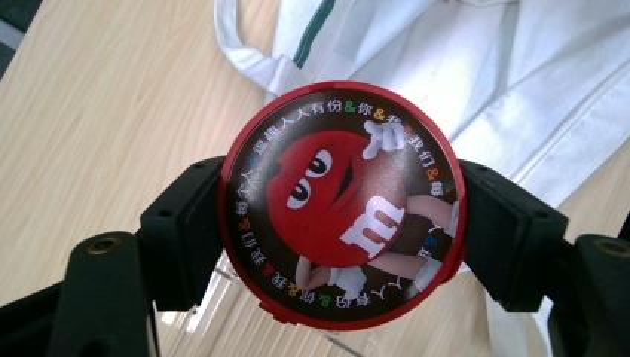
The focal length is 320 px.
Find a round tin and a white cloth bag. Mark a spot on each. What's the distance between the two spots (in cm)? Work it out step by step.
Round tin: at (342, 197), depth ≈ 7.3 cm
White cloth bag: at (510, 67), depth ≈ 25.6 cm
Offset in the image plane ≈ 17.6 cm
Depth offset = 25.6 - 7.3 = 18.3 cm
Straight-line distance = sqrt(offset in the image plane^2 + depth offset^2) = sqrt(17.6^2 + 18.3^2) = 25.4 cm
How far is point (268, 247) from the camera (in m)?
0.075
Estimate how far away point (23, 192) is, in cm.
33.8
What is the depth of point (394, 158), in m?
0.074
